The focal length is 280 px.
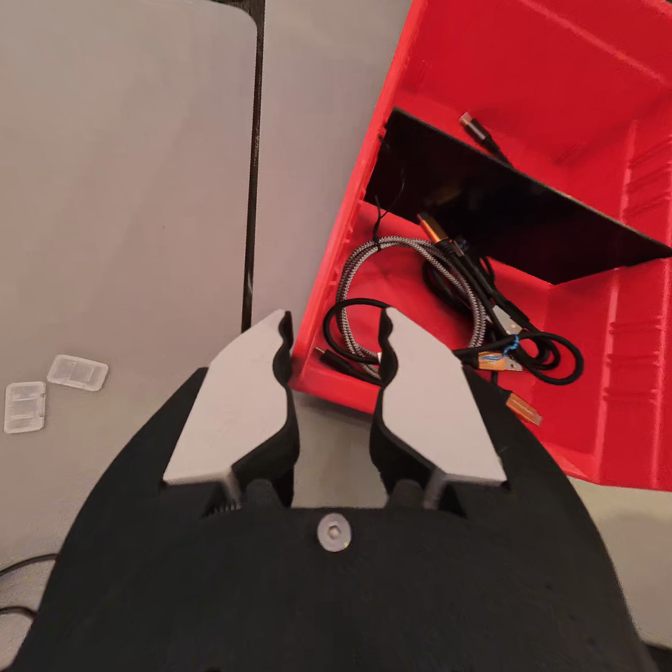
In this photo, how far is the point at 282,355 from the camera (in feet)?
0.323

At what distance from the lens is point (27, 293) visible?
222 millimetres

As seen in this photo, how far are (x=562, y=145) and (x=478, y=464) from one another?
335 mm

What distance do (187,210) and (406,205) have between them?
19.4 cm

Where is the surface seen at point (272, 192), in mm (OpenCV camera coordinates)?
(-49, -111, 218)

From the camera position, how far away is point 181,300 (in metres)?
0.244

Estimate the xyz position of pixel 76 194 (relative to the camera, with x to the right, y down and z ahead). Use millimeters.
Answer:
(-220, -121, 239)

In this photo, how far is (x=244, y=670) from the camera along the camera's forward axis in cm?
3.6

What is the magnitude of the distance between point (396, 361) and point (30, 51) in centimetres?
41.5

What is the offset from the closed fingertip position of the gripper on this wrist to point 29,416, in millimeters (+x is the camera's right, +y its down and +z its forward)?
(-230, 71, 69)

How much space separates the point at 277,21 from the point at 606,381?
0.381 meters

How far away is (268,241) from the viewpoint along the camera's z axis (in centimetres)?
21.2

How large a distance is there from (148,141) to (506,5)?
0.979 ft

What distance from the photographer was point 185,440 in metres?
0.068

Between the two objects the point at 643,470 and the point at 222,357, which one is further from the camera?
the point at 643,470

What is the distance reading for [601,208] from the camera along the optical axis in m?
0.229

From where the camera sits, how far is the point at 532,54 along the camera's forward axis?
21.2cm

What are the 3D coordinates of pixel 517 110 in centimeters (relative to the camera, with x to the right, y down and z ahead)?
(15.9, -19.7, 24.7)

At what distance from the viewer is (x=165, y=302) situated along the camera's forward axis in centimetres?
24.2

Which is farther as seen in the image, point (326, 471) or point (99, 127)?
point (99, 127)

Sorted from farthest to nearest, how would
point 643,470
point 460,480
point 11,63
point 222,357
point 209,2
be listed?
1. point 209,2
2. point 11,63
3. point 643,470
4. point 222,357
5. point 460,480

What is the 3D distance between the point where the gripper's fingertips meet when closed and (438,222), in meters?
0.119

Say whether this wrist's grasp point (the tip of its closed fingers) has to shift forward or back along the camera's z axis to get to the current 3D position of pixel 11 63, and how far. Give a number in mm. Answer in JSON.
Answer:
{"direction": "forward", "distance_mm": 100}

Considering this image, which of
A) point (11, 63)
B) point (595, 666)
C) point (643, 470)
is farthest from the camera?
point (11, 63)

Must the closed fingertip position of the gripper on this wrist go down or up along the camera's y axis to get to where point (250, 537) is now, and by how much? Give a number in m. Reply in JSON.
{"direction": "down", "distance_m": 0.045}

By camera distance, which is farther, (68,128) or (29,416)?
(68,128)
